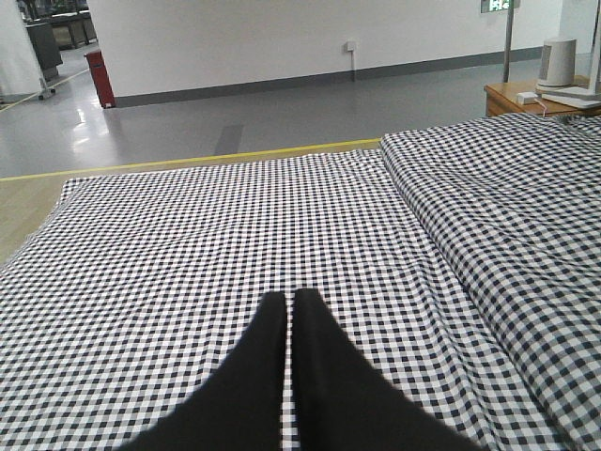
| dist pixel x=554, y=164 to pixel x=58, y=315 (mm) | 1070 |
| which farther pixel x=216, y=357 vs pixel x=182, y=429 | pixel x=216, y=357 |
| viewer distance to pixel x=215, y=322 (mm) | 815 |
| measured depth of pixel x=554, y=164 (mm) | 1028 |
| proximity winner pixel x=409, y=139 vs pixel x=58, y=315 | pixel x=58, y=315 |
| lens-to-pixel x=191, y=284 distance (mm) | 929 |
